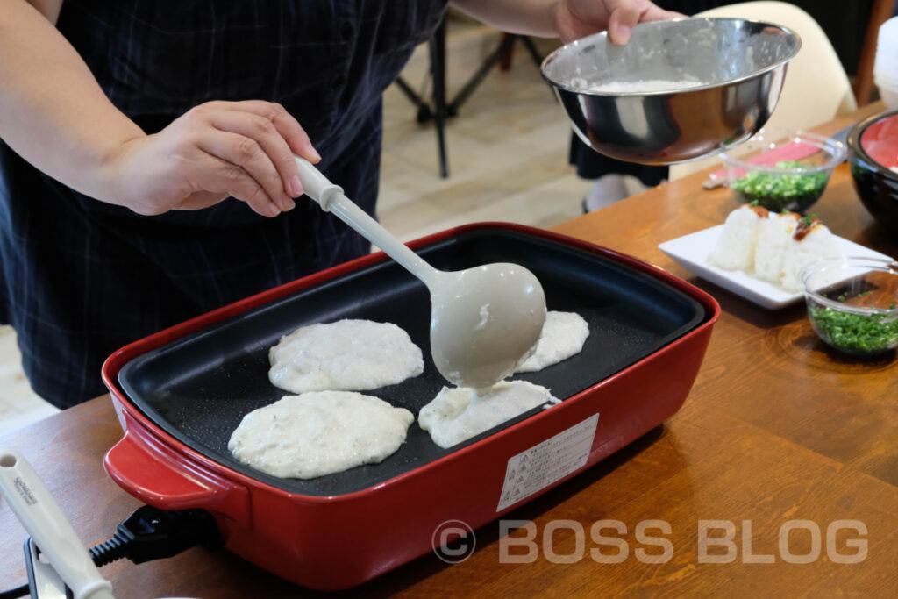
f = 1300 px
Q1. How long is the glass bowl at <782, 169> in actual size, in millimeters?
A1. 105 mm

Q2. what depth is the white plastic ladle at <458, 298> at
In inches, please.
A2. 31.4 in

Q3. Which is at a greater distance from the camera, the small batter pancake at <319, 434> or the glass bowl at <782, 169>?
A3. The glass bowl

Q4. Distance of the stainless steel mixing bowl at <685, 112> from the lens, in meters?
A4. 0.868 m

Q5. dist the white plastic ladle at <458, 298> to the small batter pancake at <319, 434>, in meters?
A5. 0.118 m

